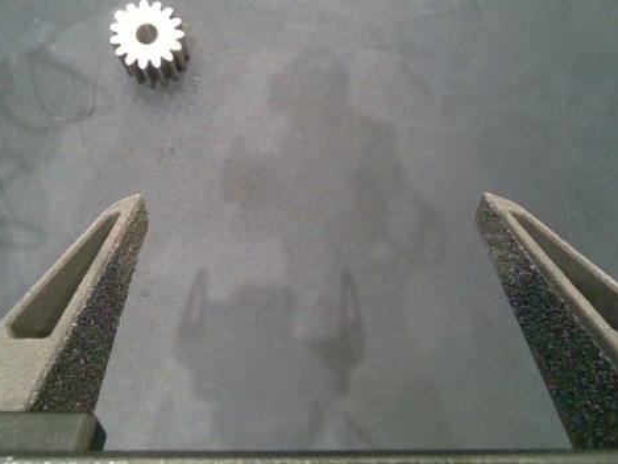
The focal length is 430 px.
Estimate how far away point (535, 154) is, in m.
0.326
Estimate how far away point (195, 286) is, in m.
0.302
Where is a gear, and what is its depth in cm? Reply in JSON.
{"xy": [148, 40], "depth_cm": 30.3}
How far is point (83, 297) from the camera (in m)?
0.086
